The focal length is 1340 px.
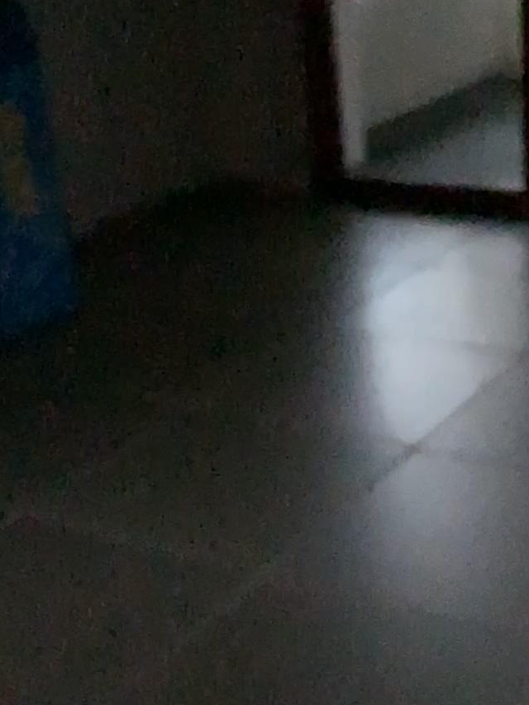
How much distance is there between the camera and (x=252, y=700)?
97.7 inches

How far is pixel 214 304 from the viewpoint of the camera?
4570mm

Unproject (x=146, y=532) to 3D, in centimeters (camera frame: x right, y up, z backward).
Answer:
(-27, -42, -314)

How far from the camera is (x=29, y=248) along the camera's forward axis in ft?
14.4

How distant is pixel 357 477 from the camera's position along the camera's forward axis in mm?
3280

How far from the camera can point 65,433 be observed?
372 cm

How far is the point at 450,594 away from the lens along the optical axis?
2.74 metres

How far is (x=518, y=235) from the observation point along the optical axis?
4947 mm

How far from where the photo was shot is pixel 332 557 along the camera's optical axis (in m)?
2.94

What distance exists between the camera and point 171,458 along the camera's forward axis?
3500mm
